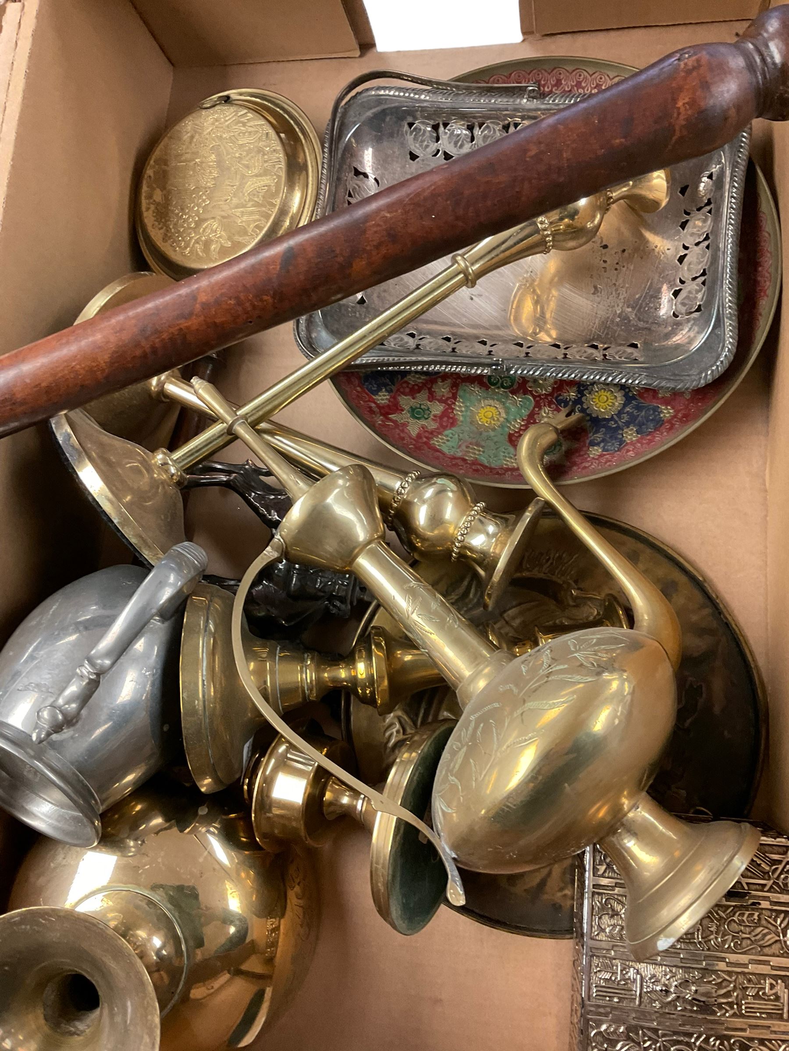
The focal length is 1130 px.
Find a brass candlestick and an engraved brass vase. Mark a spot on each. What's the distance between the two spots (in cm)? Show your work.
Brass candlestick: pixel (164, 470), depth ~ 58.0 cm
Engraved brass vase: pixel (543, 717), depth ~ 44.1 cm
Offset across the image ~ 20.4 cm
Depth offset = 58.0 - 44.1 = 13.9 cm
Total distance = sqrt(offset across the image**2 + depth offset**2) = sqrt(20.4**2 + 13.9**2) = 24.7 cm
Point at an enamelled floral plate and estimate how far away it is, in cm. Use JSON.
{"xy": [517, 405], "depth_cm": 62.7}
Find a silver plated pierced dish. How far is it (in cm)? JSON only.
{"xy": [551, 295], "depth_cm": 64.2}
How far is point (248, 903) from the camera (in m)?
0.547
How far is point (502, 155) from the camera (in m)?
0.456
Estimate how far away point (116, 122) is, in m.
0.684
